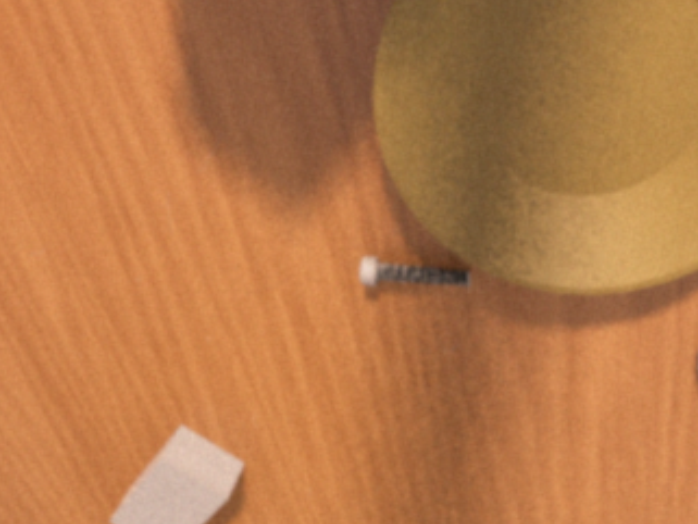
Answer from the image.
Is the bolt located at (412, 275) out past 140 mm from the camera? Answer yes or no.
Yes
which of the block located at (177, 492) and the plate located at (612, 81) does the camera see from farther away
The block is further.
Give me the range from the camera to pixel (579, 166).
About 263 mm.
